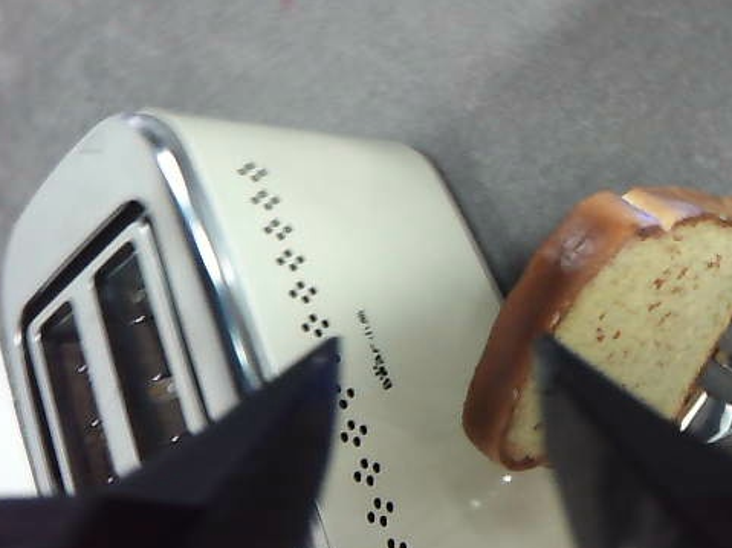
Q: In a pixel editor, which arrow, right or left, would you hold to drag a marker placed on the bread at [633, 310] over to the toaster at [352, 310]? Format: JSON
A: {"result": "left"}
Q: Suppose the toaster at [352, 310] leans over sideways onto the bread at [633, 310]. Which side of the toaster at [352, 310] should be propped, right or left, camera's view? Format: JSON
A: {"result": "right"}
